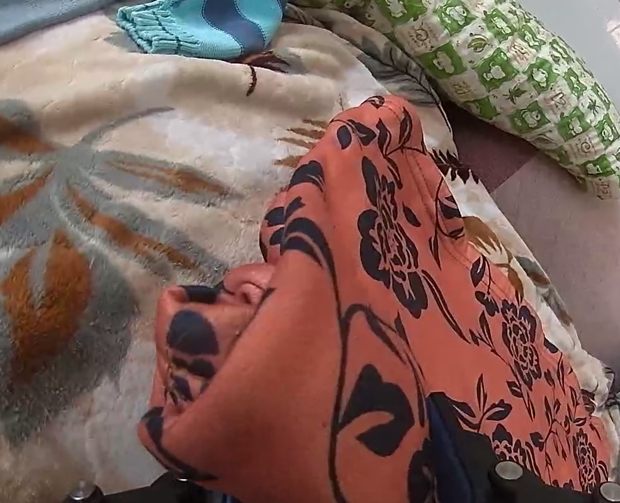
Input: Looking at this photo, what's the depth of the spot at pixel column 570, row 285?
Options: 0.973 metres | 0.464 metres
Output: 0.464 metres
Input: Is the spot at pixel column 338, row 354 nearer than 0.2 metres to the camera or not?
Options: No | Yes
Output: Yes
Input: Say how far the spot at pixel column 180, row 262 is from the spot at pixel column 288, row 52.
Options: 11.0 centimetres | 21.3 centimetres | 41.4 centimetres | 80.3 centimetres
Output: 21.3 centimetres
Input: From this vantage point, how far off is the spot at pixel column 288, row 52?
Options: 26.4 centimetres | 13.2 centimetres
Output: 26.4 centimetres
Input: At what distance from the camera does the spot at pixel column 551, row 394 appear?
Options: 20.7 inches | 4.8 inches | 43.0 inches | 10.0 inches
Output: 10.0 inches
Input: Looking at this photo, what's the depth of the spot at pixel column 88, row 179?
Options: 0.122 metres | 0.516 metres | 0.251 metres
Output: 0.122 metres
